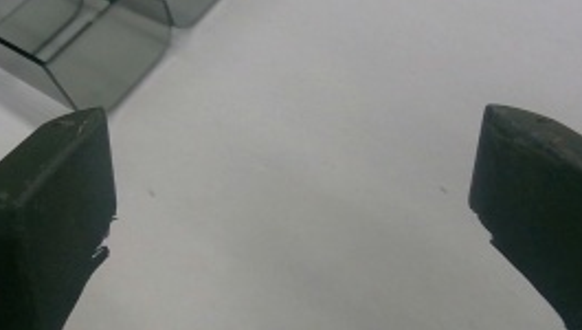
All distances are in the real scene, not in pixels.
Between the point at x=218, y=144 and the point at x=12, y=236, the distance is 0.136m.
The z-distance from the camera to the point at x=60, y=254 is 0.074m.
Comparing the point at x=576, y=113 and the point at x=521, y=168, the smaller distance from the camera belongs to the point at x=521, y=168.
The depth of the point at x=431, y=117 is 0.199m.
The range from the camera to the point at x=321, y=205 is 0.182m.
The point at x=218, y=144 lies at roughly 0.197m from the camera.
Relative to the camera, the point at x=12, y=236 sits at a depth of 0.063m.
